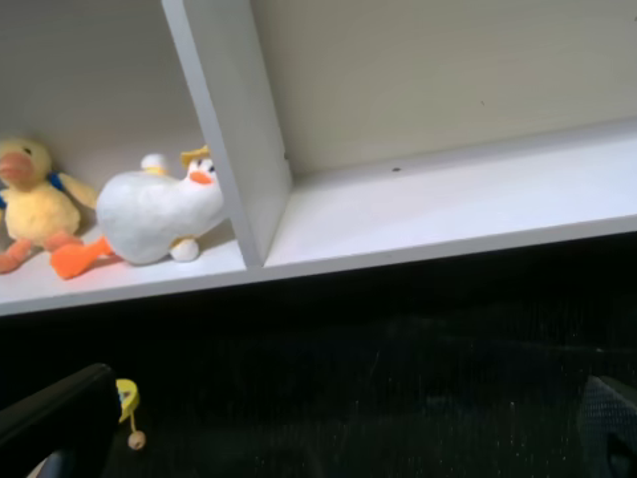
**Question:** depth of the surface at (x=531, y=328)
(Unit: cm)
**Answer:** 33.5

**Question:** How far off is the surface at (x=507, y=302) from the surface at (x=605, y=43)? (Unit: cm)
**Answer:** 28.3

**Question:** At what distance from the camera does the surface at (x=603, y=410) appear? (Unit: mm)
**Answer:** 84

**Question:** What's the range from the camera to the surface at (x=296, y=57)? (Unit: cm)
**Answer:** 44.2

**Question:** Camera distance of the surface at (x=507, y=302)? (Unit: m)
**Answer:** 0.367

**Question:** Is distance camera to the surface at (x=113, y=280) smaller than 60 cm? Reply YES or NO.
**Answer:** YES

